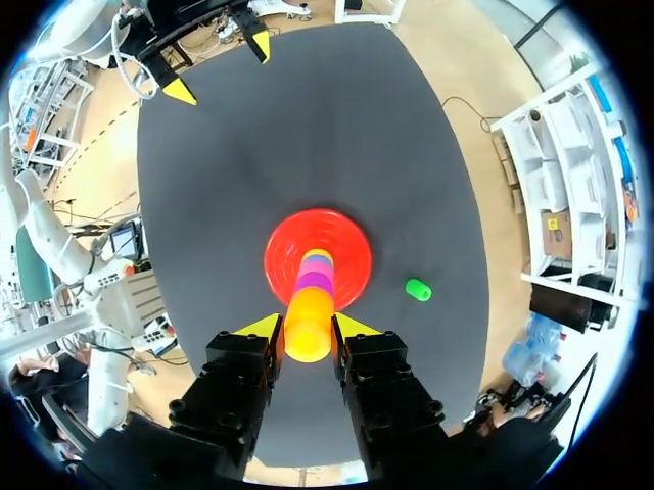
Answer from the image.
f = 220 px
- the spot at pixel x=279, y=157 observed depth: 0.346 m
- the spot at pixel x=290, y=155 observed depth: 0.345 m
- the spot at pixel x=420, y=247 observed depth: 0.340 m
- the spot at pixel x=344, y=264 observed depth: 0.326 m
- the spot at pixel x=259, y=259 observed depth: 0.355 m
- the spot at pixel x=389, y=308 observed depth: 0.347 m
